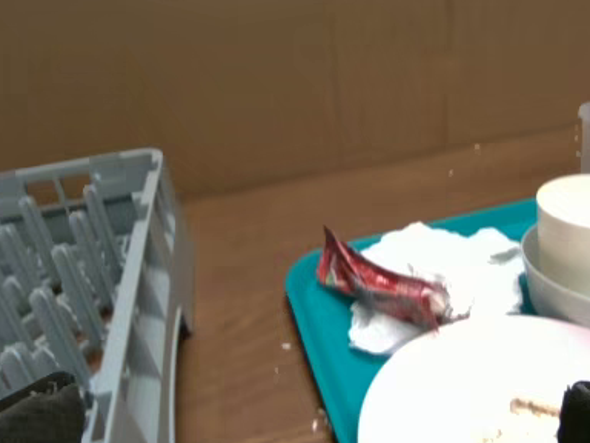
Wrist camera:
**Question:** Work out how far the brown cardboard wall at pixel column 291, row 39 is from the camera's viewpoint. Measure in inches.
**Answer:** 21.9

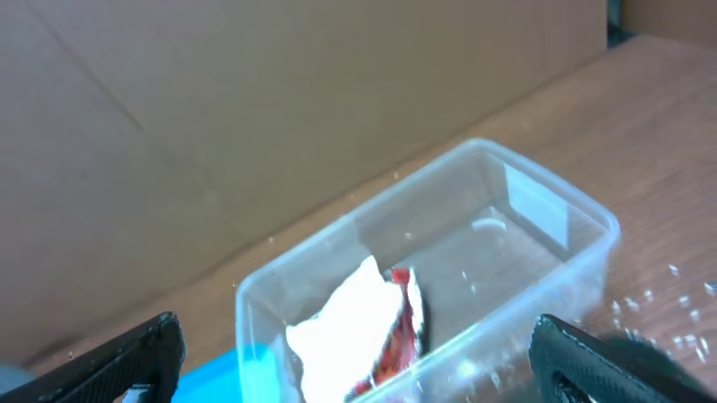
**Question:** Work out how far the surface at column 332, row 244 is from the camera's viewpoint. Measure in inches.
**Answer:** 15.8

